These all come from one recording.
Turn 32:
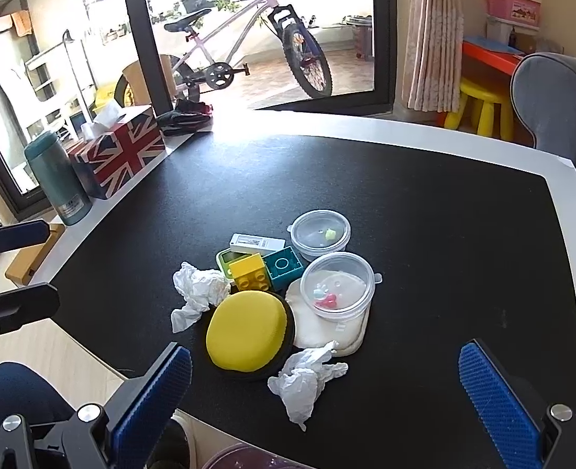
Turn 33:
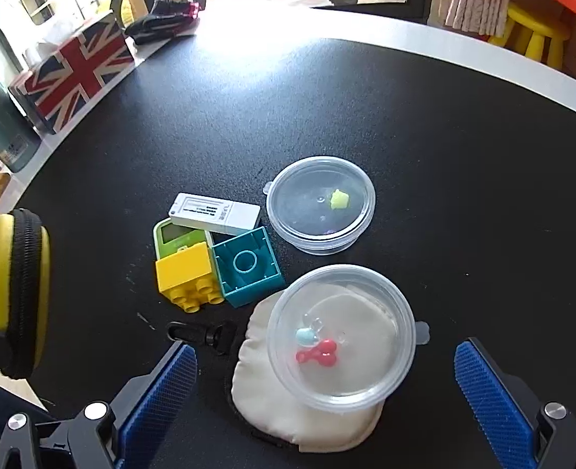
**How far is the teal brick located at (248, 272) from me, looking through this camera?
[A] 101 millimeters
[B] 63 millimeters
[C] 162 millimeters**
C

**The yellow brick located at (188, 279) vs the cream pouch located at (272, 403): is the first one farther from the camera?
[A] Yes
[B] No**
A

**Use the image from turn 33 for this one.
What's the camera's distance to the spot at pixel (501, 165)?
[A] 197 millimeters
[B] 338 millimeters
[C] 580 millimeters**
A

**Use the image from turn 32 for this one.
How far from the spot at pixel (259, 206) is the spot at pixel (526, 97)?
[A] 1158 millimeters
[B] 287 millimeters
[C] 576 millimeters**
C

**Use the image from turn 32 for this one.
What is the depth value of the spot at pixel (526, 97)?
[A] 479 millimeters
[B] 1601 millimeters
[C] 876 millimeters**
A

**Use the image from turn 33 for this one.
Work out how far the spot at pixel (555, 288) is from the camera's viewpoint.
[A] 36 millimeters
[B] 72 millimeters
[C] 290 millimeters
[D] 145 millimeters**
D

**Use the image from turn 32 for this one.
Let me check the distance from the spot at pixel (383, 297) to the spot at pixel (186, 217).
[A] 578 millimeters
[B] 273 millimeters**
B

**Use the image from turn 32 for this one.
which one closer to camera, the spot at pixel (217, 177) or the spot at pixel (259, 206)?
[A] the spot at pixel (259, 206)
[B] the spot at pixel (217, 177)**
A

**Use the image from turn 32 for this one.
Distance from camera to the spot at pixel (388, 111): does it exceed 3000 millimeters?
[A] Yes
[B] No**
B

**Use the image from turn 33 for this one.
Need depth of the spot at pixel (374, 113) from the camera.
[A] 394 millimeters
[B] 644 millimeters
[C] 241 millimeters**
C

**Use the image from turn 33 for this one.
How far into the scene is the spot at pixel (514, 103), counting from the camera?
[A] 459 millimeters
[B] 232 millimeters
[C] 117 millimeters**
B

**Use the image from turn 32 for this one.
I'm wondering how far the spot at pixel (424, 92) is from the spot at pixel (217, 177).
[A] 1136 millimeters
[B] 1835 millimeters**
A

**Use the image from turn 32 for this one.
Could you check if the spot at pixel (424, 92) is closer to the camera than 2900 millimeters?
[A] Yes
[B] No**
A

